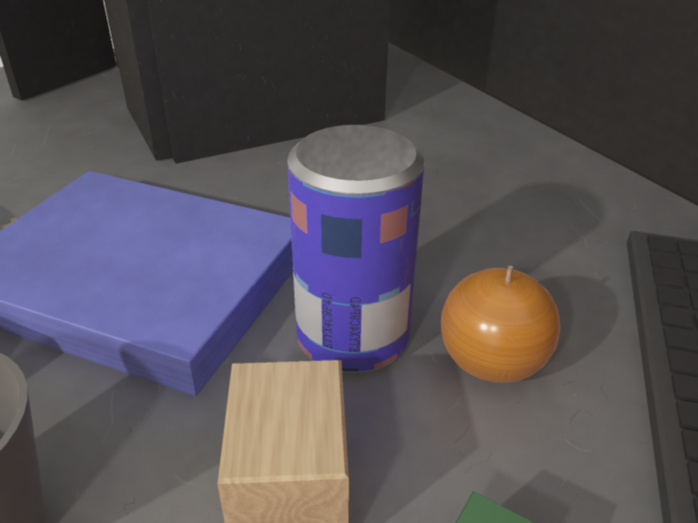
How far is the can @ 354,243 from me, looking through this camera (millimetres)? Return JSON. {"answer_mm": 310}
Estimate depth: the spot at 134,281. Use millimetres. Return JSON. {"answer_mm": 387}
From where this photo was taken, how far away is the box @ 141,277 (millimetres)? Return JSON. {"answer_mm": 391}
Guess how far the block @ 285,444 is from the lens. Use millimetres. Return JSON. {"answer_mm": 262}
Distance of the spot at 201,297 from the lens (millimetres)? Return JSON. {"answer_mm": 376}
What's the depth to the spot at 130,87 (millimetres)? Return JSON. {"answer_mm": 582}
